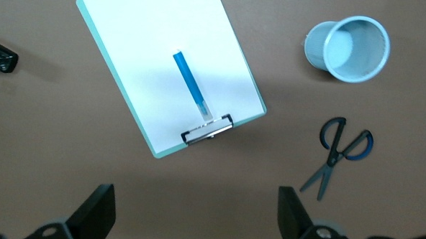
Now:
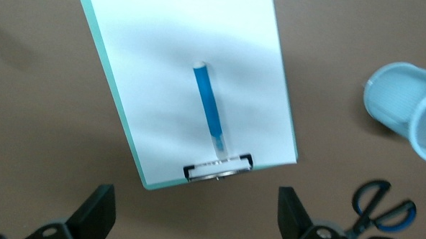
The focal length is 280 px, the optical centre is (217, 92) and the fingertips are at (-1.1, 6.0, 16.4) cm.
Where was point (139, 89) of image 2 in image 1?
[138, 79]
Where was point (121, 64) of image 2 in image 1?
[122, 64]
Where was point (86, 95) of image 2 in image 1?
[101, 92]
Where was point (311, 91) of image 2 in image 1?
[264, 56]
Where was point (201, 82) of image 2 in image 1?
[180, 64]
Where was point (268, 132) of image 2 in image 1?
[238, 94]
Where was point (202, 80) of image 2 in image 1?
[181, 62]
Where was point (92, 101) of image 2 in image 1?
[106, 96]
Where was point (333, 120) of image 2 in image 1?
[286, 75]
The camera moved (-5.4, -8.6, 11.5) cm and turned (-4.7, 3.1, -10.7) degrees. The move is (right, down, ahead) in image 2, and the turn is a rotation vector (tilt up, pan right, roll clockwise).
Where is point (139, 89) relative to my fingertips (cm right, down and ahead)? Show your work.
Match in image 1: (138, 79)
Lens distortion: small
With the camera's turn undone = (138, 79) rotated by (4.7, -3.1, 10.7) degrees = (127, 39)
Parallax in y = 39 - 89 = -50 px
Pixels from centre = 39 - 92 = -53 px
Depth = (focal length · move down - pixels from centre · move ahead) / parallax = (280 · (-8.6) - (-53) · 11.5) / (-50) = (-2408 - (-609.5)) / (-50) = -1798.5 / (-50) = 36.0 cm
Right of the camera = (x - centre x) · depth / focal length = (139 - 217) · 36.0 / 280 = -10.0 cm
Down from the camera = (y - centre y) · depth / focal length = (89 - 92) · 36.0 / 280 = -0.4 cm
Offset = (right, down, depth) - fingertips = (-10.0, -0.4, 36.0) - (-1.1, 6.0, 16.4) = (-8.9, -6.4, 19.6) cm
If I closed now, would that point be between the fingertips? no
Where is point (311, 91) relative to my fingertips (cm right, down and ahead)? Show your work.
Match in image 1: (264, 56)
Lens distortion: small
With the camera's turn undone = (264, 56) rotated by (4.7, -3.1, 10.7) degrees = (257, 41)
Parallax in x = 257 - 311 = -54 px
Pixels from centre = 257 - 217 = 40 px
Depth = (focal length · move right - pixels from centre · move ahead) / parallax = (280 · (-5.4) - 40 · 11.5) / (-54) = (-1512 - 460) / (-54) = -1972 / (-54) = 36.5 cm
Right of the camera = (x - centre x) · depth / focal length = (311 - 217) · 36.5 / 280 = 12.3 cm
Down from the camera = (y - centre y) · depth / focal length = (91 - 92) · 36.5 / 280 = -0.1 cm
Offset = (right, down, depth) - fingertips = (12.3, -0.1, 36.5) - (-1.1, 6.0, 16.4) = (13.4, -6.1, 20.1) cm
If I closed now, would that point be between the fingertips? no
